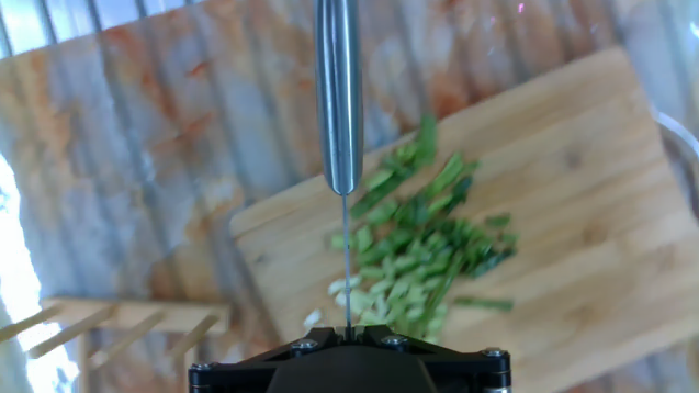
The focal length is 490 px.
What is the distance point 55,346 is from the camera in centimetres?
34.0

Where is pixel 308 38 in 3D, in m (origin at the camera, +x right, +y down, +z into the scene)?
(-0.033, -0.128, 0.406)

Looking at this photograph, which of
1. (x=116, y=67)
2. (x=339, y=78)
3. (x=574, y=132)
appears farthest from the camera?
(x=116, y=67)

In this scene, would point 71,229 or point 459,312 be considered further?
point 71,229

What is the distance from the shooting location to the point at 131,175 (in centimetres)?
42.1

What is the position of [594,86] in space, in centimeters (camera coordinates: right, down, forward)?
(18.7, -8.4, 37.9)

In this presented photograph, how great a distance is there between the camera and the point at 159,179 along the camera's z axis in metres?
0.42

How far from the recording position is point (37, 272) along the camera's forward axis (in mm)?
430

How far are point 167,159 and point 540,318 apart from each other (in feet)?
1.09

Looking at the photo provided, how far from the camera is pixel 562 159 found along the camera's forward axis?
1.258 feet

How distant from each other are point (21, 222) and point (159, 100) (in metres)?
0.16

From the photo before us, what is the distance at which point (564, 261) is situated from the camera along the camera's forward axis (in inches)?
15.26

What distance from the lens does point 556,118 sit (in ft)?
1.25

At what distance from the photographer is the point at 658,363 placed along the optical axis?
40.1cm

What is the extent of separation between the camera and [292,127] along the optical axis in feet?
1.35

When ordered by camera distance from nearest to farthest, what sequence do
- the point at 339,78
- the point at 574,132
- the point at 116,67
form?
the point at 339,78 < the point at 574,132 < the point at 116,67

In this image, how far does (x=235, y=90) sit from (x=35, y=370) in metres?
0.30

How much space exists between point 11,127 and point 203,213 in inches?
7.08

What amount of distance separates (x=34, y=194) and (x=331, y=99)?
1.230ft

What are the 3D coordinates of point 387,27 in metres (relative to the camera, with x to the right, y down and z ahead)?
(0.031, -0.136, 0.403)

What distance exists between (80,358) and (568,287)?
0.41 m

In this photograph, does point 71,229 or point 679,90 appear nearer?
point 679,90
